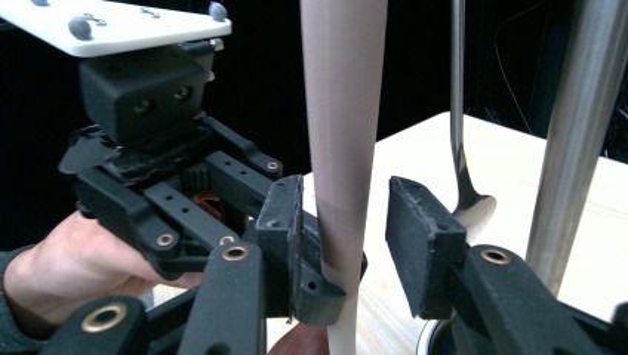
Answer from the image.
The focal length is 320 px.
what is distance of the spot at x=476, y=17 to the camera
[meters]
1.201 meters

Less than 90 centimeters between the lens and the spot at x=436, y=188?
Yes

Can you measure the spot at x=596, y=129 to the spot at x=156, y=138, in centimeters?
18.0 centimeters

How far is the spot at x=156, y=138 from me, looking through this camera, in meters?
0.161 meters

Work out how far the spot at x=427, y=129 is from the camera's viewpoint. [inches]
23.5 inches

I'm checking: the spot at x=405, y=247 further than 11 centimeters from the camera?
No

